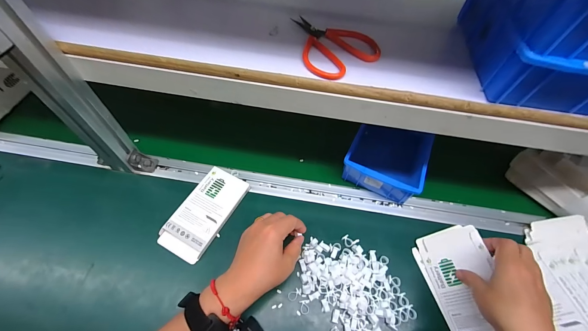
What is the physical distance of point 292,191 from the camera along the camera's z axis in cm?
48.2

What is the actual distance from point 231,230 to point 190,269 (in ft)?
0.266

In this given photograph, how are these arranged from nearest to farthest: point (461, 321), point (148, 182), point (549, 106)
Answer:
point (549, 106)
point (461, 321)
point (148, 182)

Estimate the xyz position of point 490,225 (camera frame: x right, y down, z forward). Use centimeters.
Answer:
(36.2, 11.1, 48.2)

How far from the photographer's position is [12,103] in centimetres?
52.3

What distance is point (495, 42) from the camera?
293mm

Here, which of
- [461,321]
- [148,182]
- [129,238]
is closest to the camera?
[461,321]

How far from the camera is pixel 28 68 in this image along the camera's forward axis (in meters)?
0.290

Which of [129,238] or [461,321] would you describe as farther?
[129,238]

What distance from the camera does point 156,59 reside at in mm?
303

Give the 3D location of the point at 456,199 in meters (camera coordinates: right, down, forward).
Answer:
(0.423, 0.087, 0.679)

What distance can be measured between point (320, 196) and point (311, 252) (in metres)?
0.107

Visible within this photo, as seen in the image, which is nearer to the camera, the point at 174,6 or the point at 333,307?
the point at 333,307

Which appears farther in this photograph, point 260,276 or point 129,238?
point 129,238

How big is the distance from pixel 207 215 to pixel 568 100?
48.6 cm

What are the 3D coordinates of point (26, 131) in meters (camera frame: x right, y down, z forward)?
(-0.569, -0.073, 0.557)

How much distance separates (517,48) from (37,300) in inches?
25.89

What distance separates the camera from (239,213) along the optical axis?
0.450 m

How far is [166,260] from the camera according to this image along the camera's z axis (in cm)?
39.7

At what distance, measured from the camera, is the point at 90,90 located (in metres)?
0.363

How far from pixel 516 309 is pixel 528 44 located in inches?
10.84

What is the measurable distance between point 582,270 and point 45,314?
766 mm

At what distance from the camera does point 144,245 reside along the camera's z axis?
40.8cm
